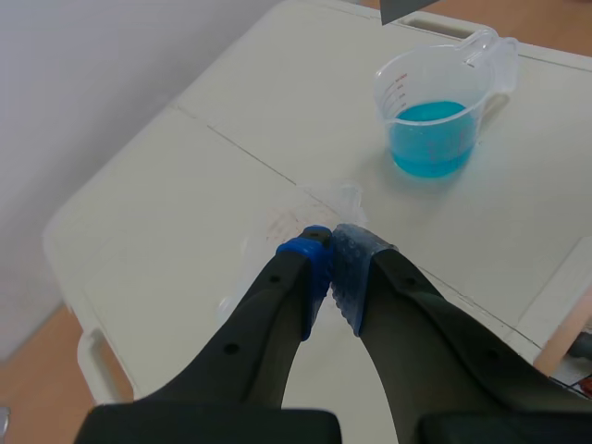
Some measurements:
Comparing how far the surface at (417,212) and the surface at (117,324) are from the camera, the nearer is the surface at (417,212).
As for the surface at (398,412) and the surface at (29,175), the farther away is the surface at (29,175).
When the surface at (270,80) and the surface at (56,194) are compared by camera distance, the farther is the surface at (56,194).
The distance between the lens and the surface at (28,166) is 0.595 m.
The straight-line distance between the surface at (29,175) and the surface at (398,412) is 0.719 m.
